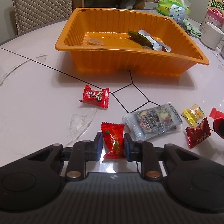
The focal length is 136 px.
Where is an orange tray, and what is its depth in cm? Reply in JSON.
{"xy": [73, 32], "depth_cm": 23.4}
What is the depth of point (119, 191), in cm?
4.9
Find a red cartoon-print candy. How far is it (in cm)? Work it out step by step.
Position in the image: (95, 96)
Edge pixels: (82, 95), (108, 99)
Apparent size = sqrt((108 - 82)^2 + (99 - 95)^2) = 26 px
Real size ≈ 3.9 cm
Distance from the camera = focal length * real size / apparent size = 136 * 3.9 / 26 = 20.4 cm
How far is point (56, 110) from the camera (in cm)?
19.5
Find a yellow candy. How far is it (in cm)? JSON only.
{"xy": [193, 113], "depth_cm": 20.5}
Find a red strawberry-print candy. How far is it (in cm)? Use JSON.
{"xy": [113, 140], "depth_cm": 14.7}
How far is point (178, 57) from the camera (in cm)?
19.6
